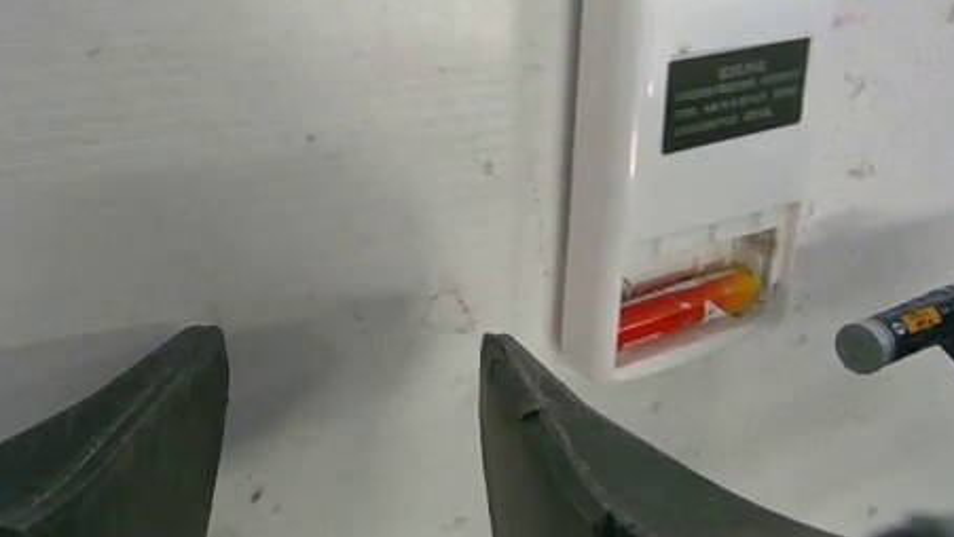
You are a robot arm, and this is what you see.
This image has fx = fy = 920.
1. Suppose the reddish battery at 720,294 gets flicked horizontally so it crosses the whole picture before leaving. Does it go left or right?
Left
2. If someone who confuses left with right were asked to point at the object on the left here, which would they point at, the reddish battery at 720,294 or the dark battery at 944,311?
The dark battery
